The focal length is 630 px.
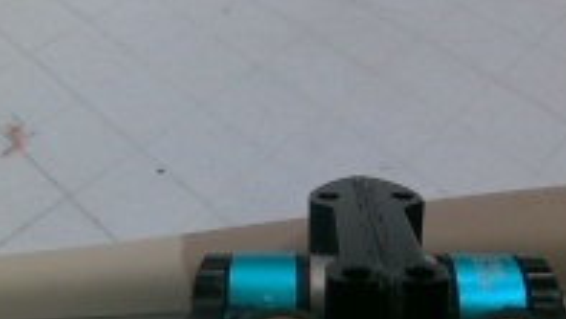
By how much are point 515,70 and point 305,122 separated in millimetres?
60

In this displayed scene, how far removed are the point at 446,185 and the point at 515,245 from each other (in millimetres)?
39

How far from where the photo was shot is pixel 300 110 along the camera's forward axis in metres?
0.16

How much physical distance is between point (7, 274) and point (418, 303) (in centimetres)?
8.0

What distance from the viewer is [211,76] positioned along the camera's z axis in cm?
16.4

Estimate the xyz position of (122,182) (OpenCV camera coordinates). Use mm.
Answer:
(-36, 5, 141)

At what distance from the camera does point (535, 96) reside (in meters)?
0.16

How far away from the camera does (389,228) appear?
84 millimetres

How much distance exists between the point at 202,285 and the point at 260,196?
60mm

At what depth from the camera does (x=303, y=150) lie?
0.485ft

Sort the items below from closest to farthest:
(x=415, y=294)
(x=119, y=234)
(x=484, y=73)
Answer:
(x=415, y=294), (x=119, y=234), (x=484, y=73)

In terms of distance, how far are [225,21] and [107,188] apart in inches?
2.51

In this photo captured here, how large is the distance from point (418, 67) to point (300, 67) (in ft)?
0.10

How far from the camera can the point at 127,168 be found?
0.473ft

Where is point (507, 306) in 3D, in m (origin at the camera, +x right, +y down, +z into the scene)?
(0.028, 0.018, 0.075)

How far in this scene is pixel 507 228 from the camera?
0.10 metres

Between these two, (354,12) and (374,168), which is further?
(354,12)

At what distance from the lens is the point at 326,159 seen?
14.6 centimetres

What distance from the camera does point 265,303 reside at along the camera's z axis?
0.256 ft

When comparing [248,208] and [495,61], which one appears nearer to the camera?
[248,208]

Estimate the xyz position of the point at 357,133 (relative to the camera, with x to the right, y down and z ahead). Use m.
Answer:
(0.018, -0.006, 0.151)

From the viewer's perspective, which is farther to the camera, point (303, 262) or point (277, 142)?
point (277, 142)

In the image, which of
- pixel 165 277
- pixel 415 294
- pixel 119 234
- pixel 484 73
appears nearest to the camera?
pixel 415 294
